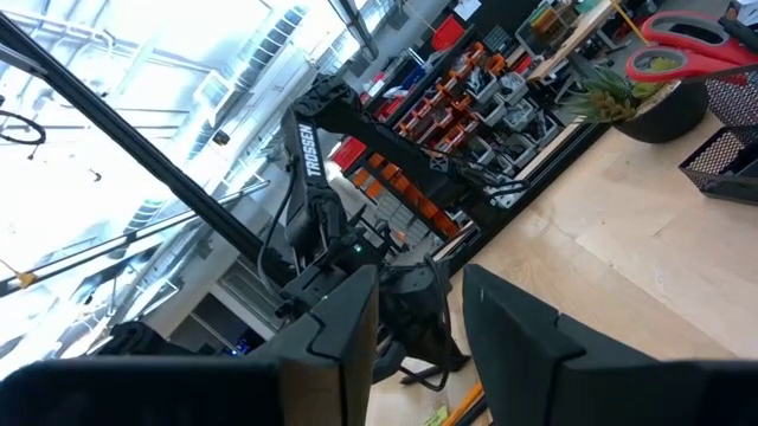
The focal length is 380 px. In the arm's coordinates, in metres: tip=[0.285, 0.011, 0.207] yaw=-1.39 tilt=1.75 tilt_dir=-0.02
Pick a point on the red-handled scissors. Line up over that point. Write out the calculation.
Red-handled scissors: at (706, 52)
Spot straight below the gripper: below the picture
Error right in the picture ≈ 0.281 m
Error up in the picture ≈ 0.227 m
Picture right, in the arm's axes = (cos(yaw), sin(yaw)) = (cos(-1.39), sin(-1.39)) = (0.180, -0.984)
Picture up, in the arm's axes = (-sin(yaw), cos(yaw)) = (0.984, 0.180)
Move = error right · picture right + error up · picture up = 0.281 · (0.180, -0.984) + 0.227 · (0.984, 0.180) = (0.274, -0.236) m
Goal = tip + move = (0.285, 0.011) + (0.274, -0.236) = (0.559, -0.225) m
Distance to move = √(0.274² + (-0.236)²) = 0.362 m
Already lined up (within 0.02 m)? 0.362 ≥ 0.02, so no
